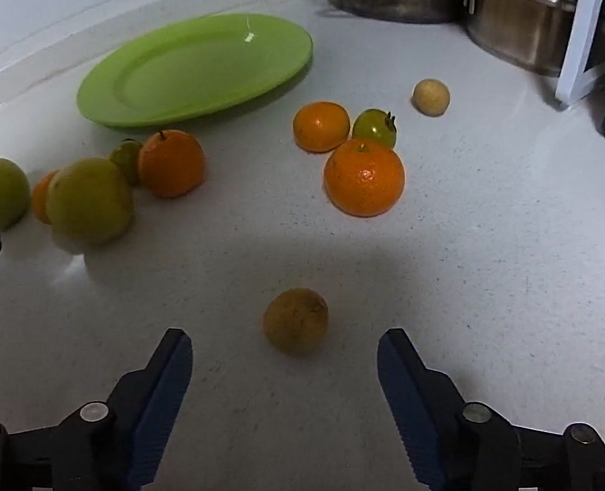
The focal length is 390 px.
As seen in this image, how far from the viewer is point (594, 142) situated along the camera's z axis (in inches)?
9.75

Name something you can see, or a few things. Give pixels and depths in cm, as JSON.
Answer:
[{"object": "small brown fruit", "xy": [294, 320], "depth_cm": 15.1}, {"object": "counter", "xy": [500, 277], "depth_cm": 18.0}]

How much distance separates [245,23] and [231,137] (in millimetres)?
198

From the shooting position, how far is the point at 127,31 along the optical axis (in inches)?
15.94

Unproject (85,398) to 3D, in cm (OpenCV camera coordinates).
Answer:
(-9.9, 7.2, 15.1)

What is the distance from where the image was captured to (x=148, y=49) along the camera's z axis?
0.359 m

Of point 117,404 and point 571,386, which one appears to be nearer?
point 117,404

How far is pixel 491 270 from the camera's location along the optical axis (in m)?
0.183

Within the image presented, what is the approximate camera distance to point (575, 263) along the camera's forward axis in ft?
0.594

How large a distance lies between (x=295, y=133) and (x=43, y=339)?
0.634ft

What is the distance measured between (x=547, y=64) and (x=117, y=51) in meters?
0.453

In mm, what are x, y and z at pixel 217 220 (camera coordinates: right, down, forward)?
(-47, -14, 215)

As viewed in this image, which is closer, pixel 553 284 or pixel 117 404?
pixel 117 404

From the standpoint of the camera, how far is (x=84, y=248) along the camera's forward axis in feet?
0.682

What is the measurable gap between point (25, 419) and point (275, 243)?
0.161 meters

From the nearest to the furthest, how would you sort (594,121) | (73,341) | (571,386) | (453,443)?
(453,443) → (571,386) → (73,341) → (594,121)

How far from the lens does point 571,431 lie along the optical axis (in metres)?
0.065

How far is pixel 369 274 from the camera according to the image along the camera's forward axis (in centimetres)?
18.8
